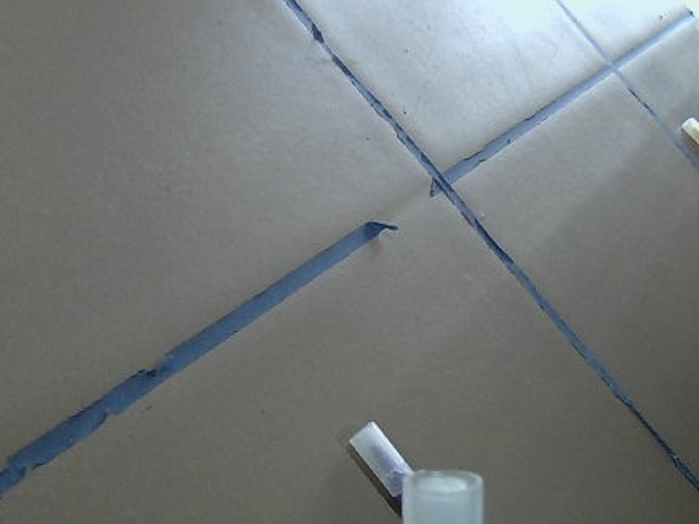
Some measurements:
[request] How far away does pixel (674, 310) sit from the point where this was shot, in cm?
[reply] Approx. 61.2 centimetres.
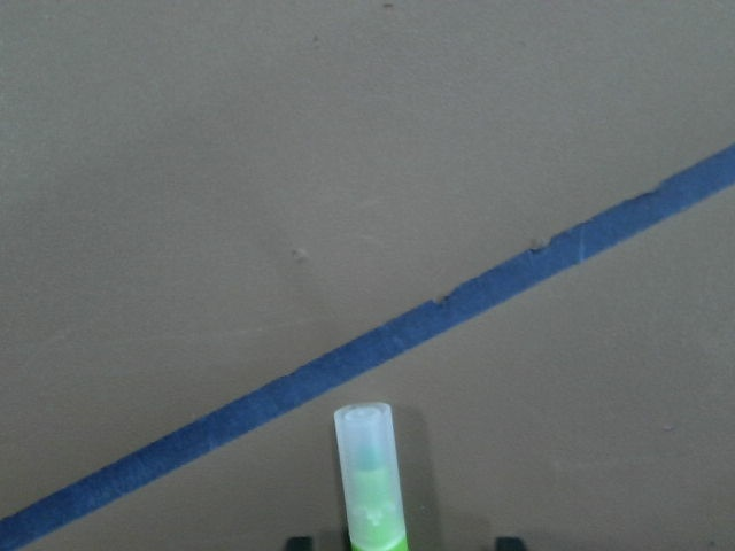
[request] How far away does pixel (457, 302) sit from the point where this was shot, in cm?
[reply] Approx. 15.1 centimetres.
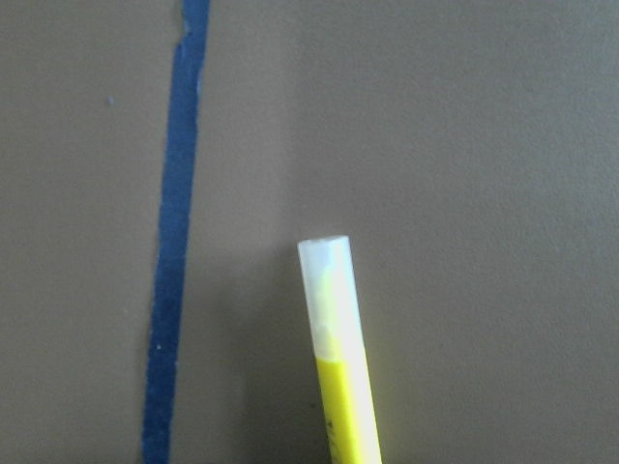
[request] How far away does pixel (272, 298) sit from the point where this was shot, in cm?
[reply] Approx. 14.5 centimetres.
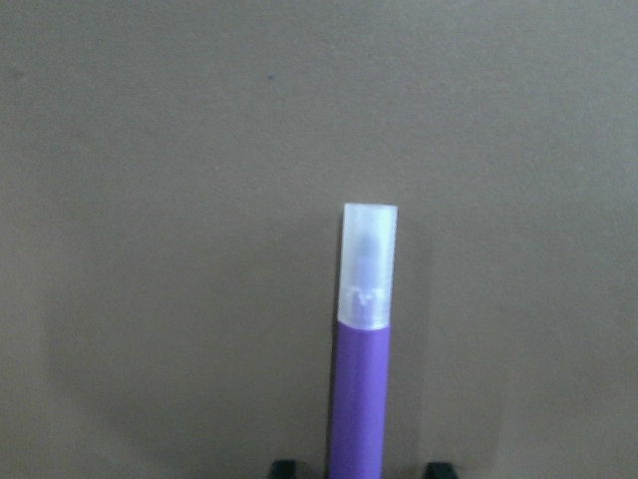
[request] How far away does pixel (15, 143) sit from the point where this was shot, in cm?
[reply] Approx. 14.4 centimetres.
